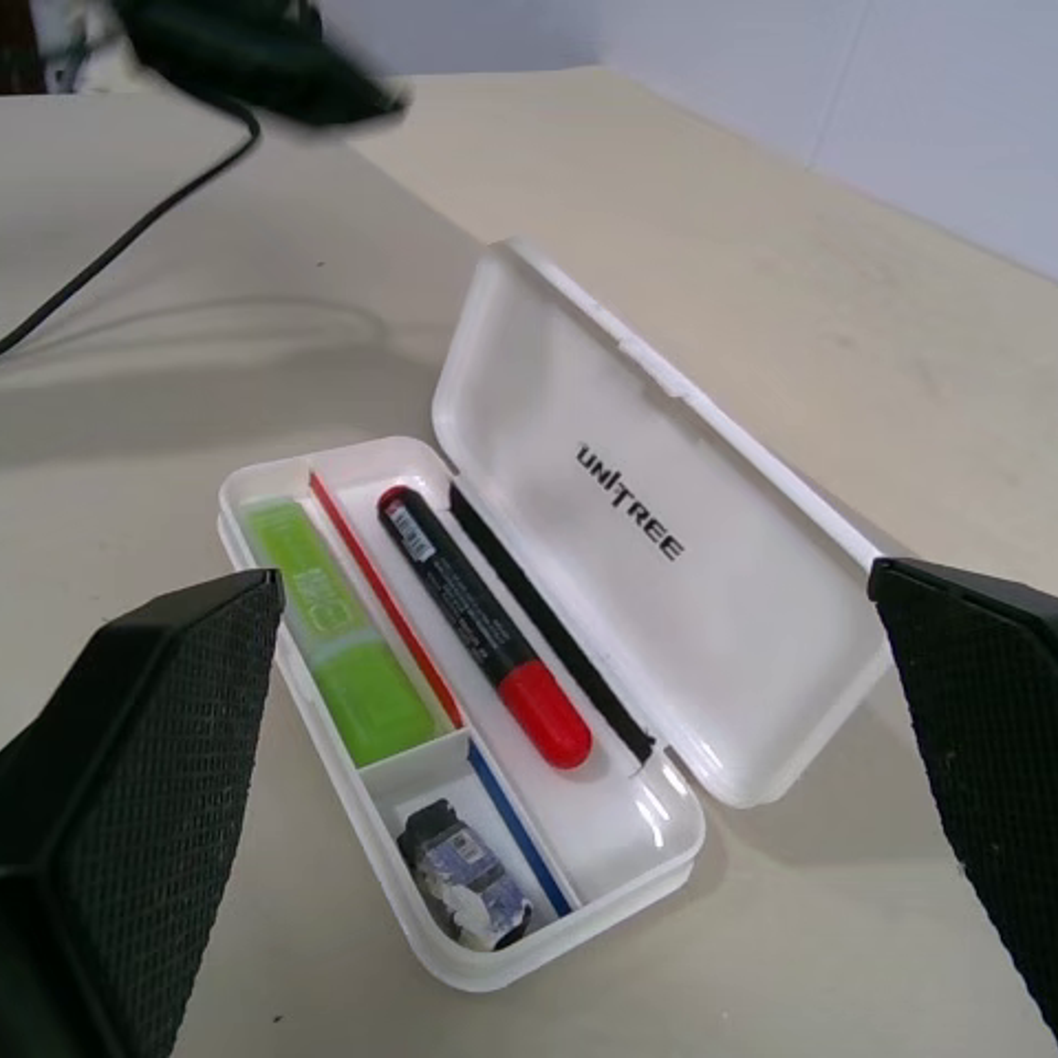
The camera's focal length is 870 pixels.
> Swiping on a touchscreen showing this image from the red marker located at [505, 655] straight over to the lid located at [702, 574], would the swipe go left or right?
right
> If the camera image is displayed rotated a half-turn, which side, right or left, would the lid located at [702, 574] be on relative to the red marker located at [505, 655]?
left
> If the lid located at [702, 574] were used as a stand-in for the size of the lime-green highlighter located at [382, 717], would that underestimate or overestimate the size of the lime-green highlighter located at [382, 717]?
overestimate
